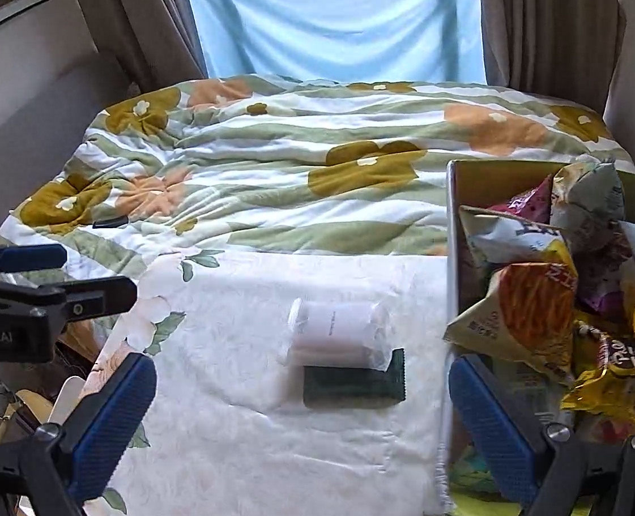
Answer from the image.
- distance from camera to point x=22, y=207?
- approximately 79.2 centimeters
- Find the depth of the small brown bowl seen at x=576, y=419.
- I can't answer that: there isn't a small brown bowl in the photo.
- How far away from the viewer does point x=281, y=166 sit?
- approximately 91.3 centimeters
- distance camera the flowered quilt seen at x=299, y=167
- approximately 89.4 centimeters
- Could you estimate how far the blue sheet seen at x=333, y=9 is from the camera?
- approximately 119.3 centimeters
